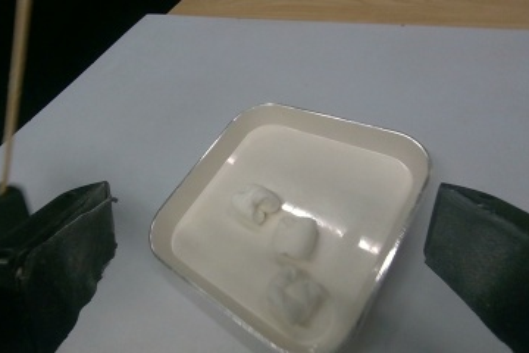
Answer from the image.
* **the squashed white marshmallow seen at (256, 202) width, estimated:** 0.027m
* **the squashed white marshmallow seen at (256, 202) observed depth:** 0.221m
